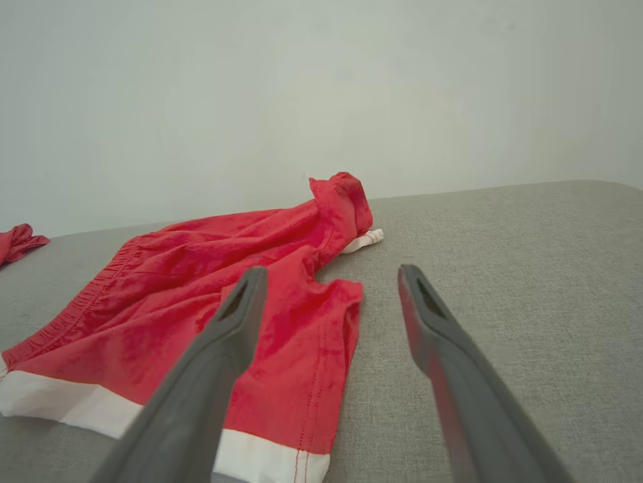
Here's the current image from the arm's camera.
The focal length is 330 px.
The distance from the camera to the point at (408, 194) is 65 cm.
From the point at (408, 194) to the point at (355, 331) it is 47 cm.
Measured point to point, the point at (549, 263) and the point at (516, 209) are 12 cm apart.
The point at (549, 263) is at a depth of 27 cm.
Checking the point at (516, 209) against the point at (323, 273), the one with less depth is the point at (323, 273).
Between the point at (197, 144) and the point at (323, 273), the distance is 48 cm.
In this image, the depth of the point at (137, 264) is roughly 31 cm.
